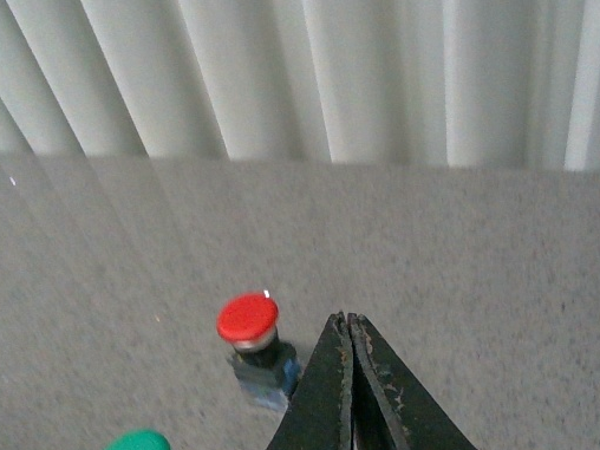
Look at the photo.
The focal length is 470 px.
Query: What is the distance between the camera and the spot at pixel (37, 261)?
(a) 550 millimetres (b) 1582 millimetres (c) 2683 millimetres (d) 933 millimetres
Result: (a)
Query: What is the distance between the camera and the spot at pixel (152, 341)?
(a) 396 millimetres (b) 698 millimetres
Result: (a)
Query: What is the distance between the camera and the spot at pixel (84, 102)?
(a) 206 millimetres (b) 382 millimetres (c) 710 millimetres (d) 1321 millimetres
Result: (c)
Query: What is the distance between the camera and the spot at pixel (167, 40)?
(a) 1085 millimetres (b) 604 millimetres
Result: (b)
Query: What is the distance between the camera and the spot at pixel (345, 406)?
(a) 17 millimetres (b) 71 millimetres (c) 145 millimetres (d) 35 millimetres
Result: (b)
